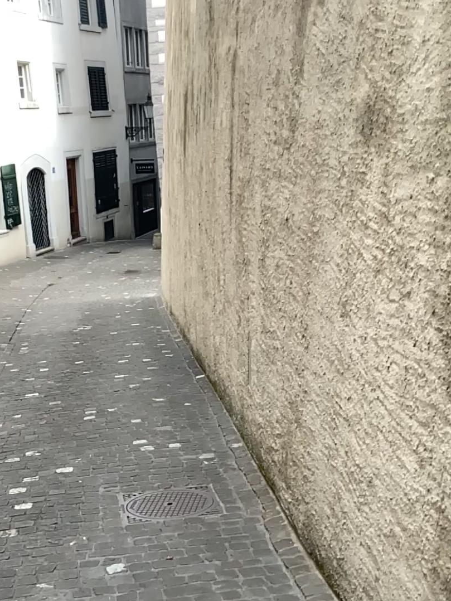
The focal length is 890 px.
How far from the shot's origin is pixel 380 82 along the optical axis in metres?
2.69

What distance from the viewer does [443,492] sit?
2.13 meters

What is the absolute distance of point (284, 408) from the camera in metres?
4.09

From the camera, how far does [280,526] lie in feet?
13.7

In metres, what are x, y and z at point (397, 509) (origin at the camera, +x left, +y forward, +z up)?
(-0.48, 2.46, -0.58)

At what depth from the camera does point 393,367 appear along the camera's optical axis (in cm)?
251

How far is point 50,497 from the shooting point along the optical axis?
476cm

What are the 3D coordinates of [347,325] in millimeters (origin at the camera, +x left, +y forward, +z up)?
(-401, 2976, -84)

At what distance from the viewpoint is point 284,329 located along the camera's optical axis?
4043 mm

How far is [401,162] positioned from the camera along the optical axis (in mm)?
2480

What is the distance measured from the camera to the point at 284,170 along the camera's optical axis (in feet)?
13.1
